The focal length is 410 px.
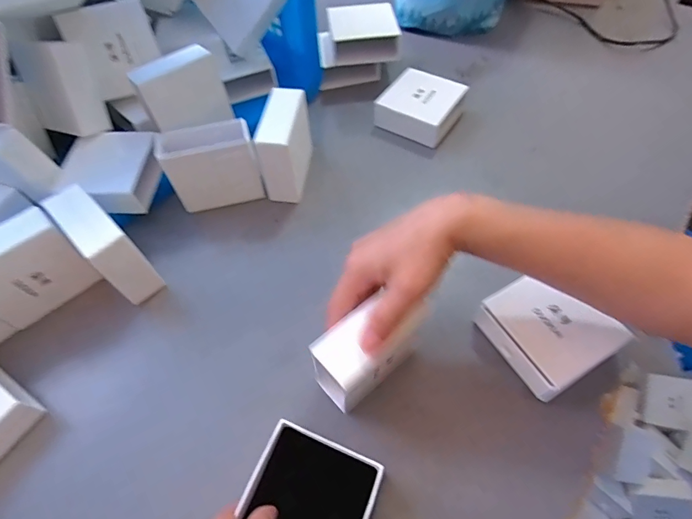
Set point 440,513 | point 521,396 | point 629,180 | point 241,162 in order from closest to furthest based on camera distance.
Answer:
point 440,513, point 521,396, point 241,162, point 629,180

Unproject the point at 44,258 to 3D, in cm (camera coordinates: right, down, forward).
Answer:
(-28.2, -0.1, 38.3)

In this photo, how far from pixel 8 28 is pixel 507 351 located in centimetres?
60.9

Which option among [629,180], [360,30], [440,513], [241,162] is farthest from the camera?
[360,30]

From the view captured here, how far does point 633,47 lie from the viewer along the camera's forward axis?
23.96 inches

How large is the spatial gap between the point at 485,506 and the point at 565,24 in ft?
2.363

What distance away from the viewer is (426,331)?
399mm

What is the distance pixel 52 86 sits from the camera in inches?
17.57

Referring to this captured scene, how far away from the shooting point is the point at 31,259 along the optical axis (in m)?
0.376

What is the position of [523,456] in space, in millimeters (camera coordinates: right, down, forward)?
(149, 166, 344)

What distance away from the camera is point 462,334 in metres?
0.396

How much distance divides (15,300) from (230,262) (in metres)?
0.201

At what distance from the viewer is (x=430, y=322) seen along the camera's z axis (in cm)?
40.1

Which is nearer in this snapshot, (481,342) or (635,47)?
(481,342)

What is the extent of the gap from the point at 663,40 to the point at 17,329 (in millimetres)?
949

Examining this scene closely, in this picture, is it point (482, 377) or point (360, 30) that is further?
point (360, 30)

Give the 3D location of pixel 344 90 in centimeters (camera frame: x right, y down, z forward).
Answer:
(-0.3, -25.5, 62.0)

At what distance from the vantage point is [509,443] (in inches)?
13.81

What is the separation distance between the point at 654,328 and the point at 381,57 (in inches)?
18.97

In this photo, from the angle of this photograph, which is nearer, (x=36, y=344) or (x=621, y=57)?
(x=36, y=344)

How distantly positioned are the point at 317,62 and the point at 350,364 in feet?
1.460

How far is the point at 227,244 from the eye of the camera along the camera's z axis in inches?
18.10

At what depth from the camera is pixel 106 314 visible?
16.51 inches
